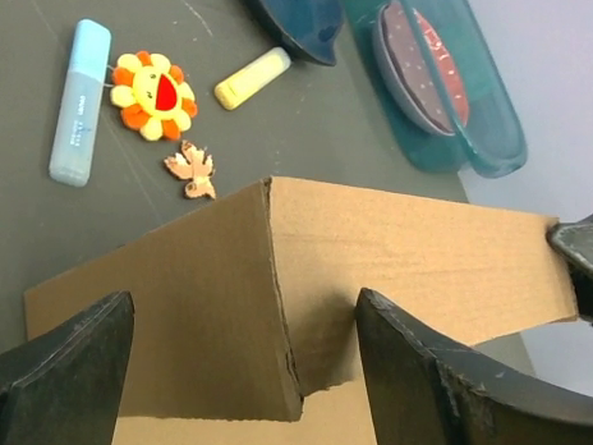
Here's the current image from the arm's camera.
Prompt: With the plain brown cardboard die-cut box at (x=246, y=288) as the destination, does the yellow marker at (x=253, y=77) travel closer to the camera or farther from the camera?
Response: closer

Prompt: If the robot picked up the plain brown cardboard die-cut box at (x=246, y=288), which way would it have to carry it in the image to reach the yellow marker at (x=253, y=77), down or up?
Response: up

